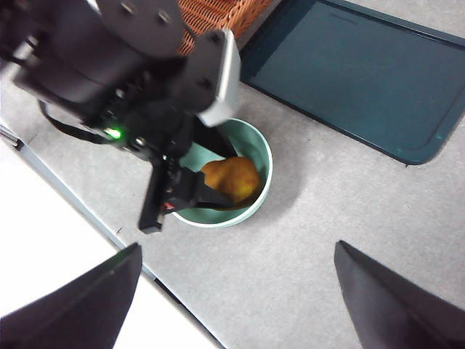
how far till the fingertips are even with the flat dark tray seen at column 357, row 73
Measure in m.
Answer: approximately 0.301 meters
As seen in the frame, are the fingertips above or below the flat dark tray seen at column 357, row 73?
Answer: below
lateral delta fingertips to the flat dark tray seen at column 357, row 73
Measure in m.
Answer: 0.140 meters to the right
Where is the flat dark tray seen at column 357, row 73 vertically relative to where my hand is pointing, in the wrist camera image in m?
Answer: 0.042 meters up
